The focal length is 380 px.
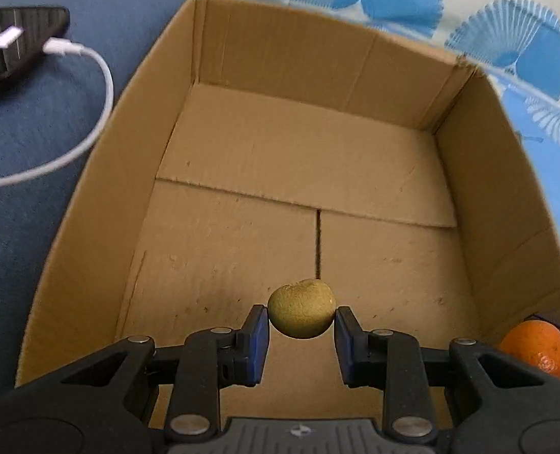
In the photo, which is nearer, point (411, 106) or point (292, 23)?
point (292, 23)

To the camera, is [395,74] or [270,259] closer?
[270,259]

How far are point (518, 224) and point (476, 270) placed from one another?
58 mm

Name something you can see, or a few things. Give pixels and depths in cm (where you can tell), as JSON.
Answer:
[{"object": "white cable", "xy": [83, 148]}, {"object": "empty cardboard box", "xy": [263, 209], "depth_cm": 29.4}, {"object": "small yellow-green fruit", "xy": [301, 307], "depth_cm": 13.6}]

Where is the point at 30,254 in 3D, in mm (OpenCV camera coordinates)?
(-119, 13, 152)

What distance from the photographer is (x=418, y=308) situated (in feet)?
0.883

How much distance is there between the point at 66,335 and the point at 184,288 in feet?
0.345

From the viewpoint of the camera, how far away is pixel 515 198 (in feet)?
0.805

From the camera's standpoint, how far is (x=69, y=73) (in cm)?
17.5

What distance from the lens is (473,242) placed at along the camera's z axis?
29.1 cm

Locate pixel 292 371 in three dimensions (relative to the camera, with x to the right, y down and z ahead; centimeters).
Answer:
(0.7, 9.3, 23.0)

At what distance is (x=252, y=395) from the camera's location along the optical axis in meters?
0.217

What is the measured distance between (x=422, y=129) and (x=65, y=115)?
34.2cm

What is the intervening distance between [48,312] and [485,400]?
0.152 meters

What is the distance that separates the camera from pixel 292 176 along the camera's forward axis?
316 millimetres

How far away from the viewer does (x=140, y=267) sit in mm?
246

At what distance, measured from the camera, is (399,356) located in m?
0.088

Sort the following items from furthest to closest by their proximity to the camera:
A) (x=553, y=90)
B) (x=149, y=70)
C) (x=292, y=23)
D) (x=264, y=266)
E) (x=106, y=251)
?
(x=553, y=90) > (x=292, y=23) > (x=264, y=266) > (x=149, y=70) > (x=106, y=251)
